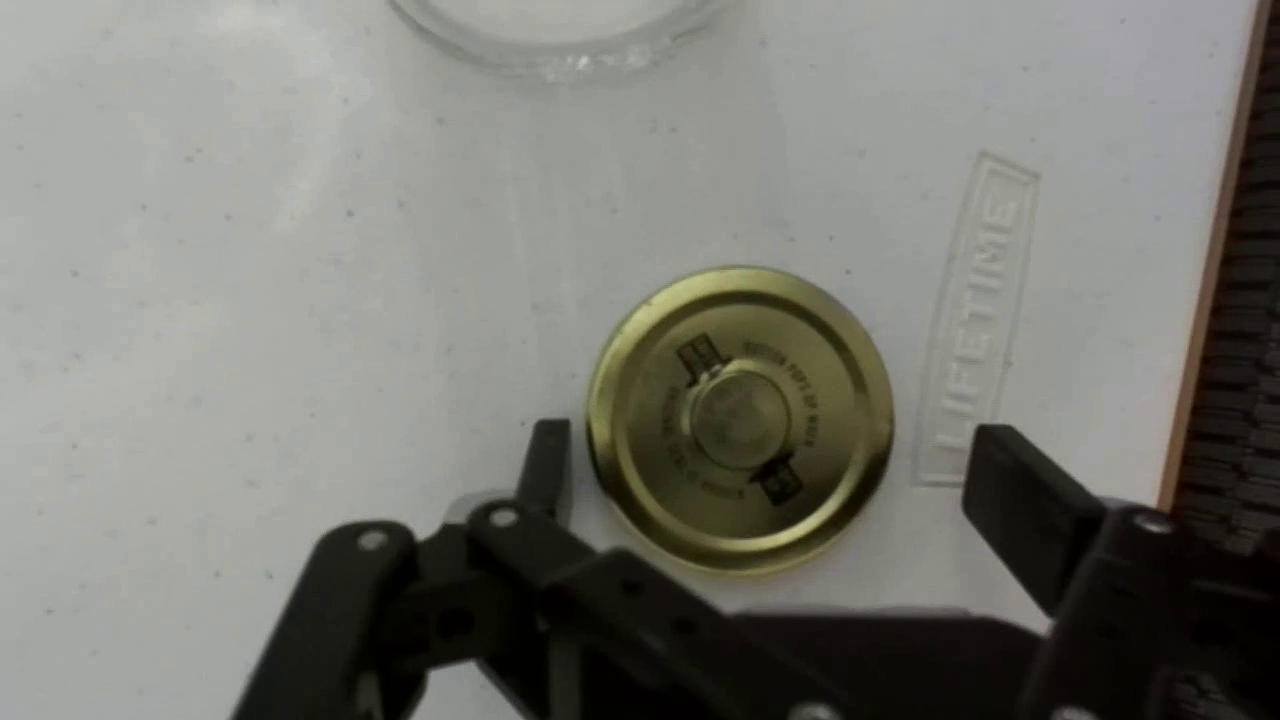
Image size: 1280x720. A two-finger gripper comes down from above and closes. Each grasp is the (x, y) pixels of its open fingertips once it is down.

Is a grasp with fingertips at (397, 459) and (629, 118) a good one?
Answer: No

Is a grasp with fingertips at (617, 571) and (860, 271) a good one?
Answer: Yes

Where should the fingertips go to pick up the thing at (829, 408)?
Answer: [[671, 611], [806, 230]]

